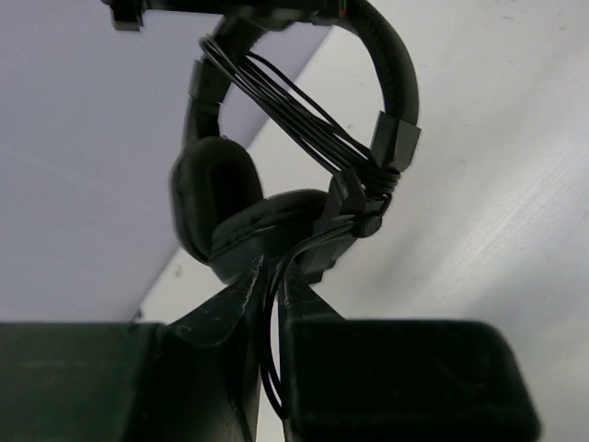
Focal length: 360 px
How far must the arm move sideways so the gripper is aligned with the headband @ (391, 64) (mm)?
54 to the right
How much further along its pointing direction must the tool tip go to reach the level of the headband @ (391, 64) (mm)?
85
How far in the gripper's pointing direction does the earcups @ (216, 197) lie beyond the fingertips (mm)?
81
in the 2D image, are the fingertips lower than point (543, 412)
no
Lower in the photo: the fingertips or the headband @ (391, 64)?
the fingertips
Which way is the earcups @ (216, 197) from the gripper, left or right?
left
